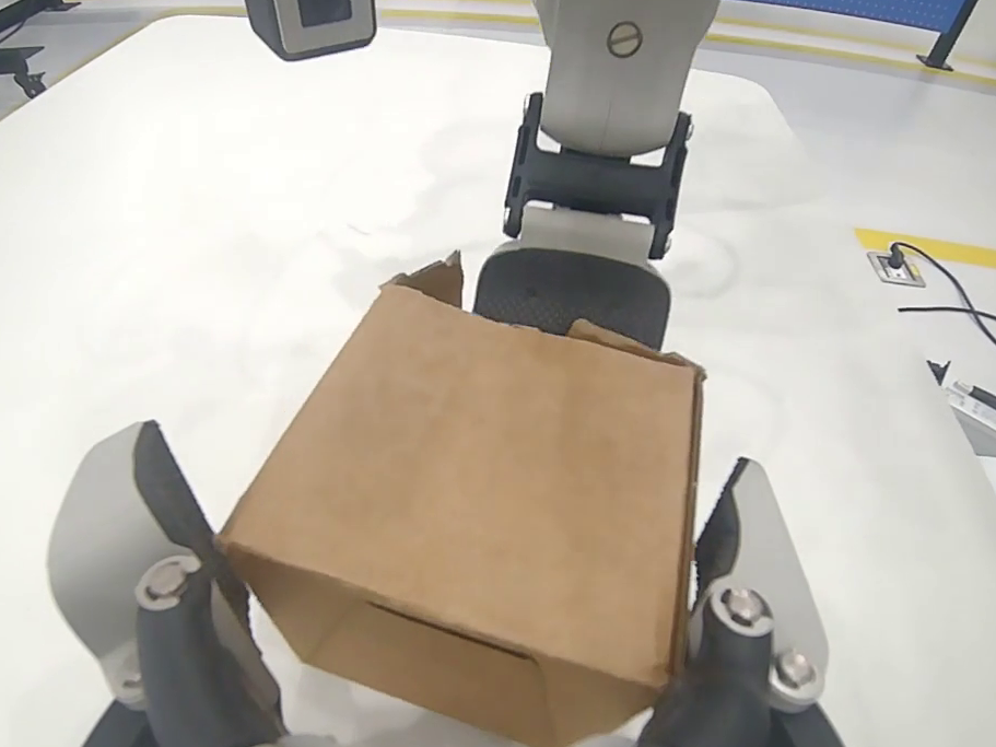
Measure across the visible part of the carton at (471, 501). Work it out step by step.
Real size ≈ 8.1 cm
Endpoints: (288, 425), (689, 592)
Apparent size = √((689 - 288)² + (592 - 425)²) = 434 px
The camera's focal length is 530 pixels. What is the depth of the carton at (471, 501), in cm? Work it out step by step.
Depth = focal length × real size / apparent size = 530 × 8.1 / 434 = 9.9 cm
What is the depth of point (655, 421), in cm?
11.3
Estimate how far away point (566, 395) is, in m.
0.11
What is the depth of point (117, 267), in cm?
26.2
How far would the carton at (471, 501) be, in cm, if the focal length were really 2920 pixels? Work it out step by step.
Depth = focal length × real size / apparent size = 2920 × 8.1 / 434 = 54.5 cm
